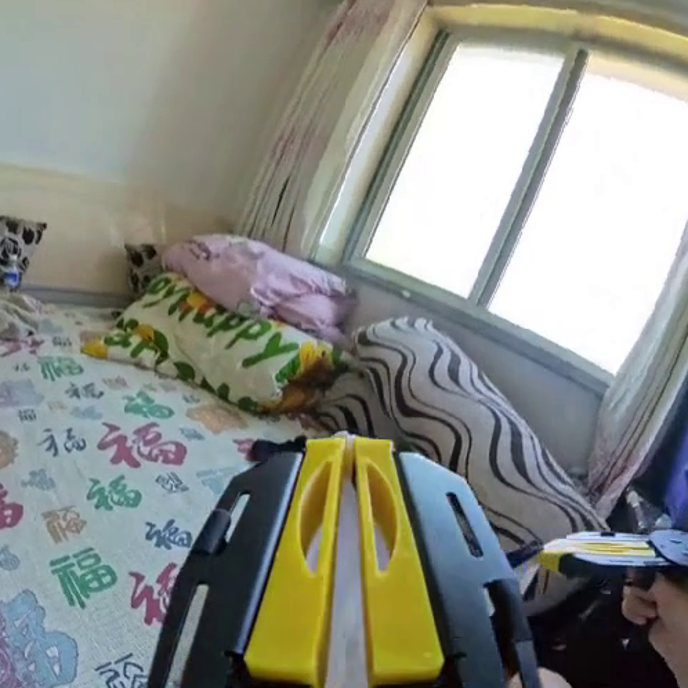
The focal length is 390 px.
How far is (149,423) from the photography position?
44.30 inches

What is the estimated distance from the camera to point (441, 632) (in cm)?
5.6

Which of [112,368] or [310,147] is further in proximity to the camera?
[310,147]

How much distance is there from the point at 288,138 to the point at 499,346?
174.9 centimetres

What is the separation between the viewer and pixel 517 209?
174.0 centimetres

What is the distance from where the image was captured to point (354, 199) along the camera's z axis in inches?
88.15

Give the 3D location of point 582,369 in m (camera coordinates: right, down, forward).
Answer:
(1.014, 0.067, 1.484)

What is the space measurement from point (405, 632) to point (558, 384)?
1.677 m

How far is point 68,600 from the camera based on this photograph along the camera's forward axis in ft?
1.529

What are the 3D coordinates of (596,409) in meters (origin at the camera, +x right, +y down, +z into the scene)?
(1.030, 0.222, 1.378)

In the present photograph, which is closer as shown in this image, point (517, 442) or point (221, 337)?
point (517, 442)

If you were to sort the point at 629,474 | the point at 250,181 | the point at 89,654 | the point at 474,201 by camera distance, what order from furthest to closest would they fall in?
the point at 250,181 > the point at 474,201 > the point at 629,474 > the point at 89,654

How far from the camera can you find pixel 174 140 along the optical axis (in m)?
2.207

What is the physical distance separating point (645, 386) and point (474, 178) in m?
1.323

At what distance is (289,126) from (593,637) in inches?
109.55

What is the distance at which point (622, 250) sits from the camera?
148.4cm

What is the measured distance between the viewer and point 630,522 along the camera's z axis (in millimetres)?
828

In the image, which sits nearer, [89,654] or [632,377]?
[89,654]

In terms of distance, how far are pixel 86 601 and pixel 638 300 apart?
2094mm

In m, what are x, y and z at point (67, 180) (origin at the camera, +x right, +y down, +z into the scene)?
(-1.513, -0.993, 1.800)

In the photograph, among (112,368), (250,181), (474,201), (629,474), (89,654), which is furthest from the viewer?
(250,181)

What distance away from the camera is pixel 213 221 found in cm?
262.1

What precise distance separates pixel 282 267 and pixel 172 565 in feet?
4.566
